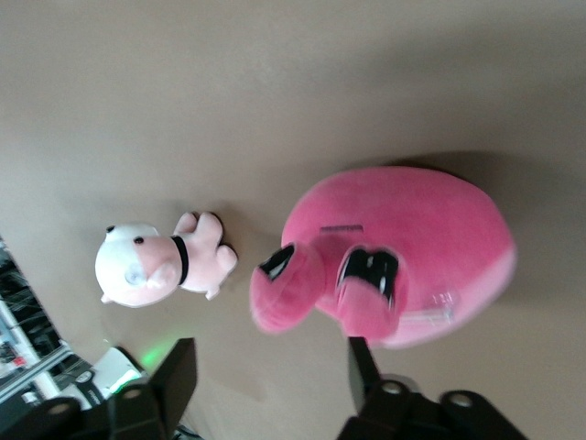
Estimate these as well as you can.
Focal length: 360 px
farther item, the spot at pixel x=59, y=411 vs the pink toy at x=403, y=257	The pink toy at x=403, y=257.
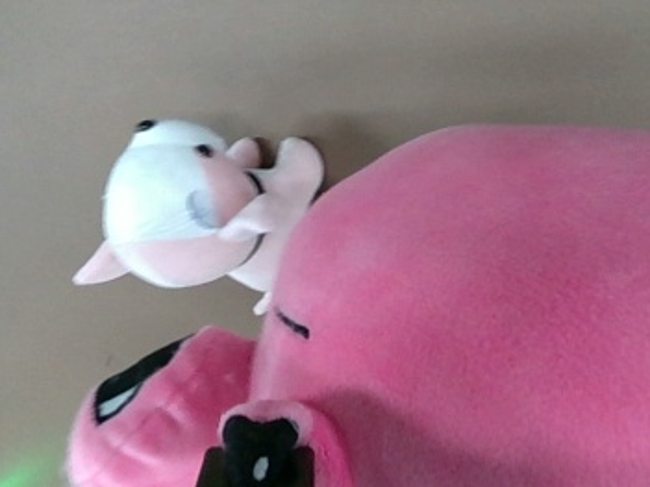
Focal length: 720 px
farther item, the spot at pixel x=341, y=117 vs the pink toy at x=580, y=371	The spot at pixel x=341, y=117.
